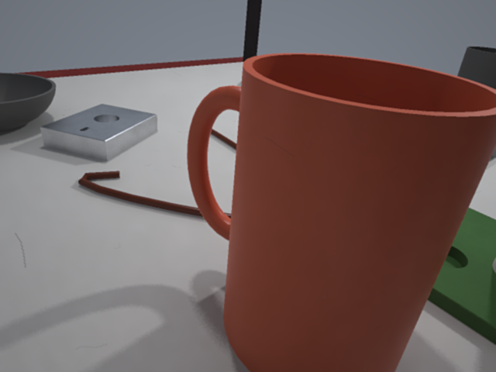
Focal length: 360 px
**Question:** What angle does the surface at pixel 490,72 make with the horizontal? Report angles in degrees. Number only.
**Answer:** 89

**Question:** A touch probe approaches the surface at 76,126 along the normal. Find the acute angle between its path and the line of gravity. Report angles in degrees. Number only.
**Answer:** 0

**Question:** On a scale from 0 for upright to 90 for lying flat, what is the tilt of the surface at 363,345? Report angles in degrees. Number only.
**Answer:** 0

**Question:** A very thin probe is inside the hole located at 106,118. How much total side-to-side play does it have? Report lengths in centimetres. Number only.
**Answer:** 2.2

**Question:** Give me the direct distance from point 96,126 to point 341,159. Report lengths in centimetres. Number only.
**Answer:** 26.9

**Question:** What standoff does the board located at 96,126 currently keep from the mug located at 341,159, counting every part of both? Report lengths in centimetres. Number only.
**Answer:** 13.3

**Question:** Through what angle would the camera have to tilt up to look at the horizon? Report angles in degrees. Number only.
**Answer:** 29

